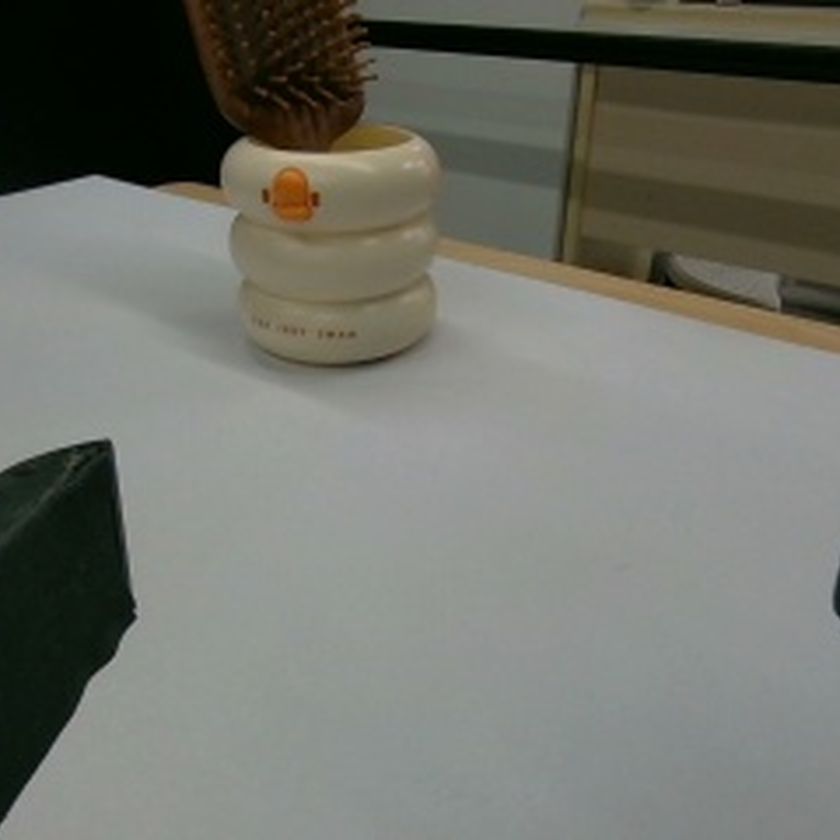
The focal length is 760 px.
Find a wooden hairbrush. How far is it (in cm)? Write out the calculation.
Position in the image: (281, 47)
Endpoints: (208, 75), (369, 75)
Apparent span = 369 - 208 = 161 px
True span ≈ 7.7 cm
Distance from the camera = focal length · true span / apparent span = 760 · 7.7 / 161 = 36.3 cm
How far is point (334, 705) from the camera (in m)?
0.202
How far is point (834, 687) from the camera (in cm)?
20.8
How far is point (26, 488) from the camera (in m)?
0.075
